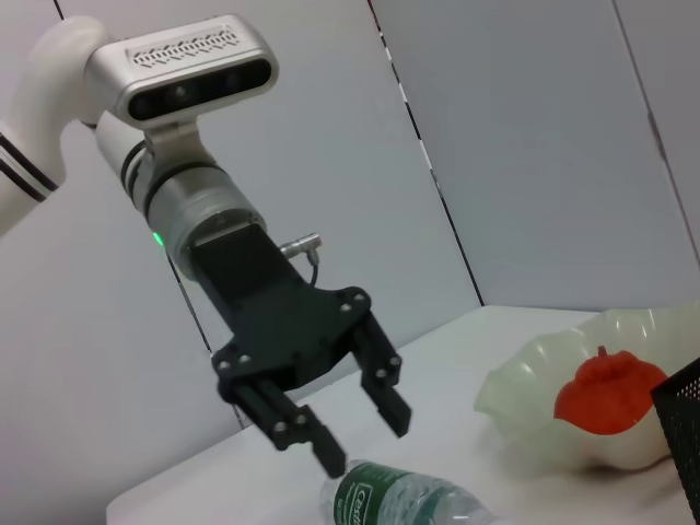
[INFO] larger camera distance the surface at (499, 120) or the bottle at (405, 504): The surface at (499, 120).
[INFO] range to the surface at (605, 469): 47.8 cm.
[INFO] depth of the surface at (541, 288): 90.3 cm.
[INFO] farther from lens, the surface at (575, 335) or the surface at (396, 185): The surface at (396, 185).
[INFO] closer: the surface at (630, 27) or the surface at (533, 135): The surface at (630, 27).
